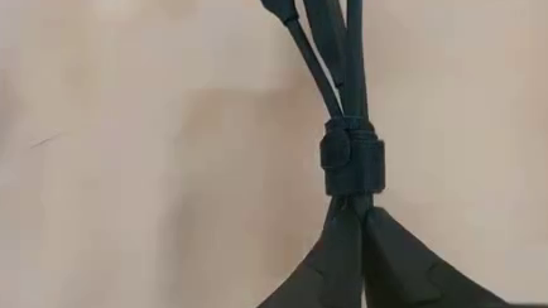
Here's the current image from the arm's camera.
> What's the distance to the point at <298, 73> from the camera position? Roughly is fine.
Estimated at 176 millimetres.
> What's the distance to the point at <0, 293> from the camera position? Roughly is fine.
Estimated at 193 millimetres.
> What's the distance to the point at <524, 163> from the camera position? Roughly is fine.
Estimated at 153 millimetres.
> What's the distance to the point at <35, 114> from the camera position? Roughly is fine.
Estimated at 201 millimetres.
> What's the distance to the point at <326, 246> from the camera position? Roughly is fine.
Estimated at 80 millimetres.
